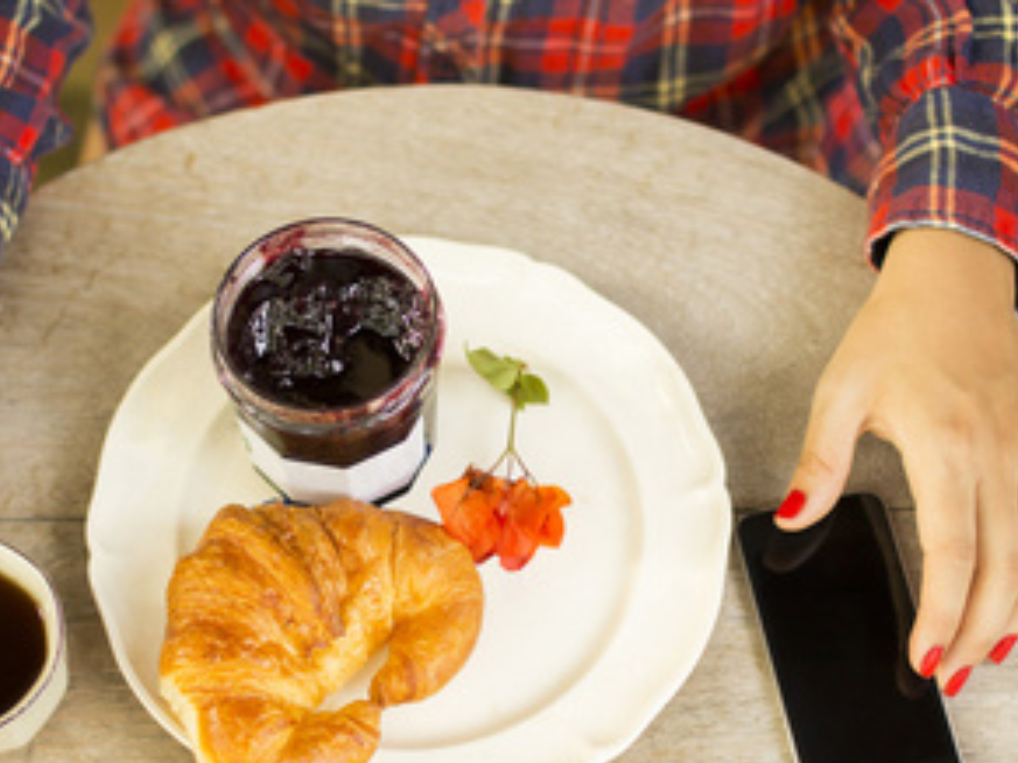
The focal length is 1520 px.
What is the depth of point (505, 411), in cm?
67.6
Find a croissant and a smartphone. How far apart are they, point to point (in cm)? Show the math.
Croissant: at (309, 638), depth ≈ 59.2 cm
Smartphone: at (848, 663), depth ≈ 63.7 cm
Difference in the image plane ≈ 22.2 cm
Depth difference = 63.7 − 59.2 = 4.5 cm
Distance = √(difference in the image plane² + depth difference²) = √(22.2² + 4.5²) = 22.7 cm
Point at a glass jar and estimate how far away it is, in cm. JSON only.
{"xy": [330, 358], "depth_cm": 58.2}
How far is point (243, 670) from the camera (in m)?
0.58
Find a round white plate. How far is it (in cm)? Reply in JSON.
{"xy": [536, 617], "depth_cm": 63.6}
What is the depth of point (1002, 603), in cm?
61.8
